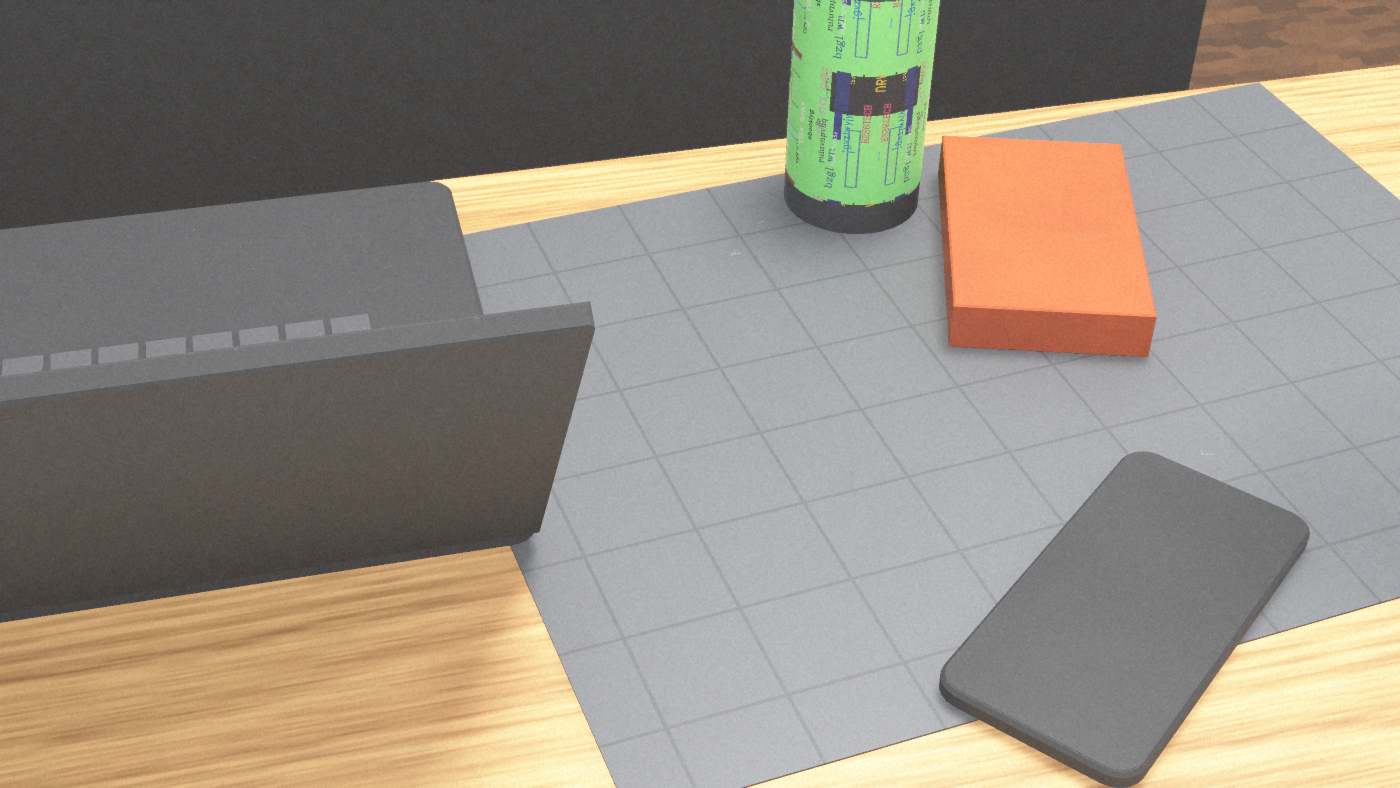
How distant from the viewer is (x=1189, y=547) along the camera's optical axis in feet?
2.352

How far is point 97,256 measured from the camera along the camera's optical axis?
2.770ft

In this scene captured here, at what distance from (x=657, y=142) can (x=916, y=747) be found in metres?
0.716

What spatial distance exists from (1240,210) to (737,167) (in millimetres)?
242

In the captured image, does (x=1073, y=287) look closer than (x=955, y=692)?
No

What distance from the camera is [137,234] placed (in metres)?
0.858

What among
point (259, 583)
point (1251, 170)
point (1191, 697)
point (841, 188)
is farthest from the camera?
point (1251, 170)

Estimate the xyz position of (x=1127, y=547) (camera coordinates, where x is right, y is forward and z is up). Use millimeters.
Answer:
(160, 716, -58)

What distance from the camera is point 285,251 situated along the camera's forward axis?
85.0 centimetres

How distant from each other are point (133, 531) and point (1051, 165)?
1.554 ft

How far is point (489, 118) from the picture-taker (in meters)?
1.252

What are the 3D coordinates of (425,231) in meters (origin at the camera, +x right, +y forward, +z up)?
(-0.124, 0.864, 0.073)

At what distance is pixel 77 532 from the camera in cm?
60.2

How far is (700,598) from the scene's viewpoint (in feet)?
2.305

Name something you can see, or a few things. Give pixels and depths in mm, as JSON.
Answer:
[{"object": "box", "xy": [1042, 248], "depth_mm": 844}]

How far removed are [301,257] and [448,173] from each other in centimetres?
43.2

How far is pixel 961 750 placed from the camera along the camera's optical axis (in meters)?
0.650

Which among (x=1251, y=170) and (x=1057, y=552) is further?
(x=1251, y=170)
